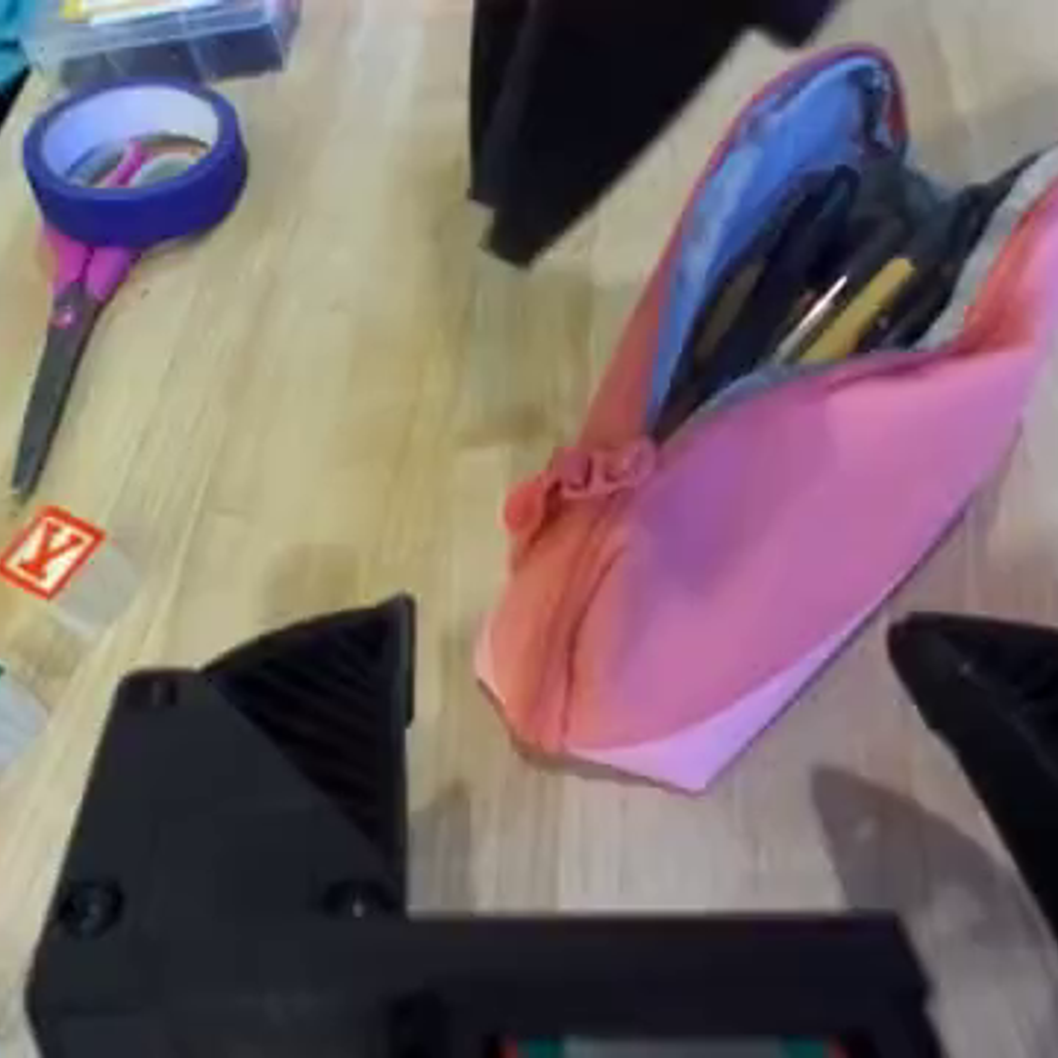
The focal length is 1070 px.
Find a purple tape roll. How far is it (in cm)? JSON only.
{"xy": [145, 216], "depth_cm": 45.9}
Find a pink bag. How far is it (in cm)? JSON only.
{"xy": [721, 542], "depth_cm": 26.1}
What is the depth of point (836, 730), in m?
0.297
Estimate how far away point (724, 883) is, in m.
0.281
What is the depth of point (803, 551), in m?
0.270
